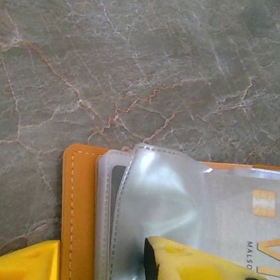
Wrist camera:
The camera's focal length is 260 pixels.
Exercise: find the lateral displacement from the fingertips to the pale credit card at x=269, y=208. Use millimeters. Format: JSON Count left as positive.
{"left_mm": -68}
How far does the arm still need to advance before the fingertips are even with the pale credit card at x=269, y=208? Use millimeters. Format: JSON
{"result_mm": 19}
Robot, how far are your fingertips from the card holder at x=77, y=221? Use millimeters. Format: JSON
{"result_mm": 15}
